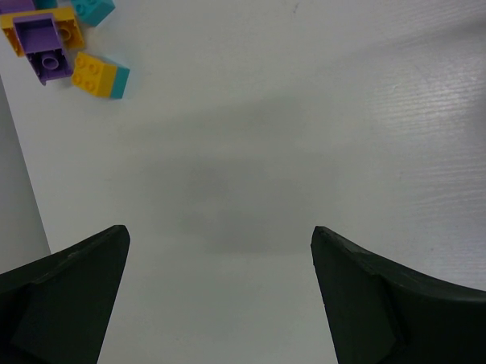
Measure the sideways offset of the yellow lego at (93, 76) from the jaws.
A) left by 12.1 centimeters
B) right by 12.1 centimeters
A) left by 12.1 centimeters
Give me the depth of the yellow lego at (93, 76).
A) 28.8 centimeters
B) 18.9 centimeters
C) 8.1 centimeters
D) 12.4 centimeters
A) 28.8 centimeters
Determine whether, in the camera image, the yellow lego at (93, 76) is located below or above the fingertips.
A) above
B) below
A) above
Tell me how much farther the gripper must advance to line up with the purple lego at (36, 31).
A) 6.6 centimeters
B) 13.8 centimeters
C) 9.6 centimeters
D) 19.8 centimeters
D) 19.8 centimeters
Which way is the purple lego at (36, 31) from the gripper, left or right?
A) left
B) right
A) left
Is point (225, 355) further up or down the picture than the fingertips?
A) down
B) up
A) down
